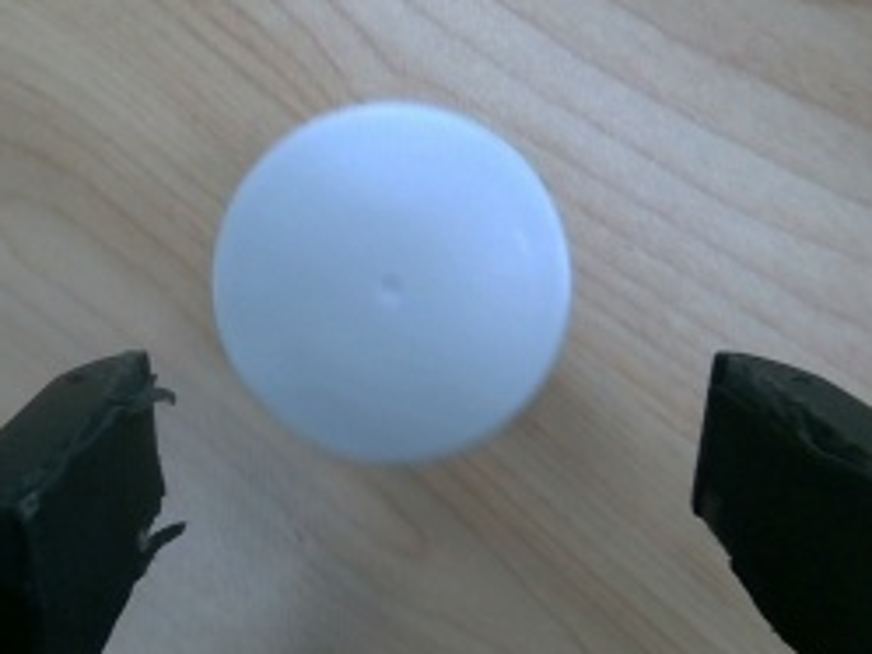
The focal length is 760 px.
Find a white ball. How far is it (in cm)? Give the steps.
Location: (397, 281)
Endpoints: (392, 103), (392, 459)
Apparent size = 459 − 103 = 356 px
True size ≈ 3.9 cm
Depth = focal length × true size ÷ apparent size = 760 × 3.9 ÷ 356 = 8.3 cm
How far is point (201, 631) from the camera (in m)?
0.149
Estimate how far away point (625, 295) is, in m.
0.136
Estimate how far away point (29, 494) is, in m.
0.065
